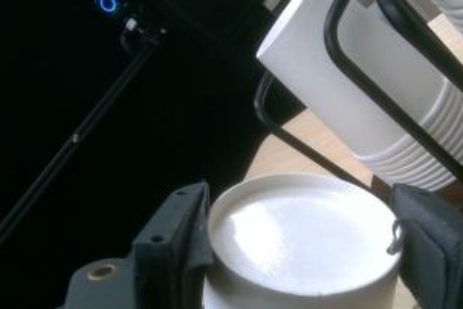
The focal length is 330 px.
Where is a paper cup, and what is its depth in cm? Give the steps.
Location: (301, 279)
Endpoints: (210, 270), (396, 270)
Span in pixels = 396 - 210 = 186 px
Actual span ≈ 4.5 cm
Distance from the camera = focal length * actual span / span in pixels = 330 * 4.5 / 186 = 8.0 cm
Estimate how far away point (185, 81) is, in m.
1.381
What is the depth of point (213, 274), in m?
0.081
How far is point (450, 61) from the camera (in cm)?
12.3
